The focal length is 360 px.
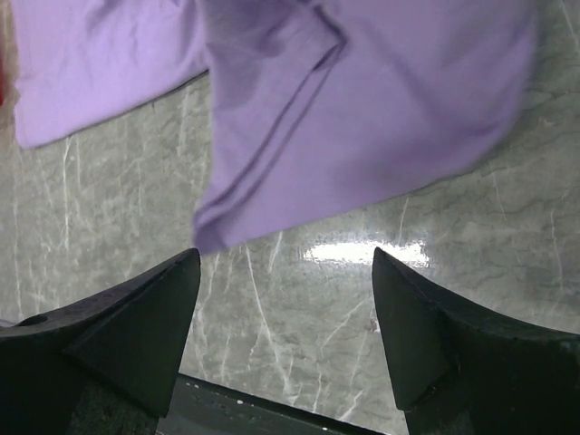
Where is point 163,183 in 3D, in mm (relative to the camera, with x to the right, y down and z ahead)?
(-113, -27, 299)

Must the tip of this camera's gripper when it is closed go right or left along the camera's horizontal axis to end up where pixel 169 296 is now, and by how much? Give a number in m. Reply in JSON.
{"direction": "left", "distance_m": 0.036}

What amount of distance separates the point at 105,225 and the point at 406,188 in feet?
0.996

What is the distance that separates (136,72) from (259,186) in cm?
15.4

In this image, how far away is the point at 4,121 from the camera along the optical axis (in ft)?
1.456

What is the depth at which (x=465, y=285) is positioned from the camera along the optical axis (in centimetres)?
18.3

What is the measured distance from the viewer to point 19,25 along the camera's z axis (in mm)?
384

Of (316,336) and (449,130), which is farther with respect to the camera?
(316,336)

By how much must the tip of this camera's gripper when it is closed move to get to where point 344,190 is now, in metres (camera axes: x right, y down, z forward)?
(0.033, -0.033, 0.062)

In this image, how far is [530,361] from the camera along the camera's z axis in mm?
48

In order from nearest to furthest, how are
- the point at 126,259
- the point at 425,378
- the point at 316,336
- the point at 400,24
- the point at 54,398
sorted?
the point at 54,398 < the point at 425,378 < the point at 400,24 < the point at 316,336 < the point at 126,259

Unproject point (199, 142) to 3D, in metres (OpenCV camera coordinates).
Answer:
(-0.074, -0.055, 0.268)

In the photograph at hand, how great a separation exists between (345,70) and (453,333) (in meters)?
0.165

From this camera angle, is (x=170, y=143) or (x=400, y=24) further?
(x=170, y=143)

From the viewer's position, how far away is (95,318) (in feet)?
0.259

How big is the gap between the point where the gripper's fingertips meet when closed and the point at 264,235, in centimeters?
10.2

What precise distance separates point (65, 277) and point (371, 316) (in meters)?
0.386

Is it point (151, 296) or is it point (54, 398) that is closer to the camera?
point (54, 398)

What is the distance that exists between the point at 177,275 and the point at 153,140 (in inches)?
8.20

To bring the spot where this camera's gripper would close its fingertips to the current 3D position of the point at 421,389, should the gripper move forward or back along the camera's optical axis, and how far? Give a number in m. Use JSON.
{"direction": "back", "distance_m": 0.060}

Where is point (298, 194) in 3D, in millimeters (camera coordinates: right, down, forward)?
(1, -14, 229)

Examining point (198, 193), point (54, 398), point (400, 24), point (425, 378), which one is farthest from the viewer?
point (198, 193)

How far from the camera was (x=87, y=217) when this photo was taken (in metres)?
0.375

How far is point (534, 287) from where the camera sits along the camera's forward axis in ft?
0.549

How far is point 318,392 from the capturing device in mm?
247

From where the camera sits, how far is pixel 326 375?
0.241 metres

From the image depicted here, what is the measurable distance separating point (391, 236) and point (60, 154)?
0.369 m
